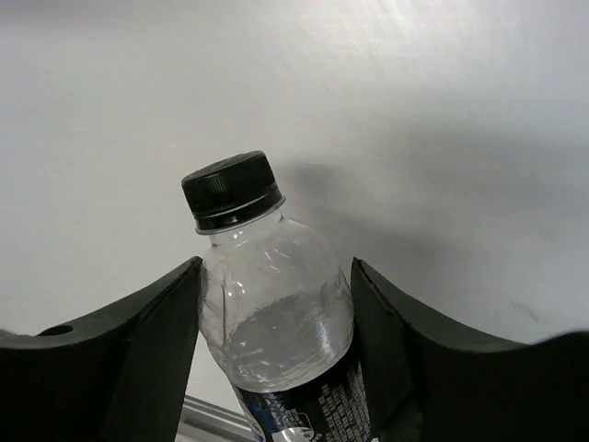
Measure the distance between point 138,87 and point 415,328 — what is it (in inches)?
8.26

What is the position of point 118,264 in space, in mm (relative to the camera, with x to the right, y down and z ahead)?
(-133, 29, 269)

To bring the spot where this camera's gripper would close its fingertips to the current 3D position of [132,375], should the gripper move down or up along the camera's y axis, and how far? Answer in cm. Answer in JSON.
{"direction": "down", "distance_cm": 1.7}

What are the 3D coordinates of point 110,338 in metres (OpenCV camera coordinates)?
(-0.037, 0.023, 0.072)

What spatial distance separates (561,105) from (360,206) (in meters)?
0.098

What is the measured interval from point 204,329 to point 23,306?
302mm

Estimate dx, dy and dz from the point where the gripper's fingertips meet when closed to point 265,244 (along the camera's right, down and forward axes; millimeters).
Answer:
(-3, -11, -32)

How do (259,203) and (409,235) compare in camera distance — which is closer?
(259,203)

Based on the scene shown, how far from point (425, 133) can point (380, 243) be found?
0.202ft

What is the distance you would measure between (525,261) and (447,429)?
0.144 metres

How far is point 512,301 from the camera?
18.5 cm

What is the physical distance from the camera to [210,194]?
0.368 feet

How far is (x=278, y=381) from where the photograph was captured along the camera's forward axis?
111 mm

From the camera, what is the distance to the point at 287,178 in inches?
7.98

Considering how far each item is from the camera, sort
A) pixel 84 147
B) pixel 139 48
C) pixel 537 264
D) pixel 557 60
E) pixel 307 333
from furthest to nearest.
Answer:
pixel 84 147 > pixel 139 48 > pixel 537 264 > pixel 557 60 > pixel 307 333

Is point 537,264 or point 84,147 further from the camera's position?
point 84,147

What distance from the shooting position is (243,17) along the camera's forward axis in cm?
18.2

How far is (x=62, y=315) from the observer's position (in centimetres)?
31.2

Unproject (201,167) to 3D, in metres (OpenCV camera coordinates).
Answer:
(-0.057, -0.036, 0.219)

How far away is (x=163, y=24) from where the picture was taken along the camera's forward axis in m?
0.196

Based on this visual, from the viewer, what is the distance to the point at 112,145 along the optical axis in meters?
0.234

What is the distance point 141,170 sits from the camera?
0.768 ft

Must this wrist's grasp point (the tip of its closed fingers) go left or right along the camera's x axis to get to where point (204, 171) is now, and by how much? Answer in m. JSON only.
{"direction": "left", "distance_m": 0.024}

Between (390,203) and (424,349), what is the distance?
130 mm

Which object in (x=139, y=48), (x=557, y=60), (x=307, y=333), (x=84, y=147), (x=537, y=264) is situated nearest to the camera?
(x=307, y=333)

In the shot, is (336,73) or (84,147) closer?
(336,73)

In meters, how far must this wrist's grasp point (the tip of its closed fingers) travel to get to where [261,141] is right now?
0.083
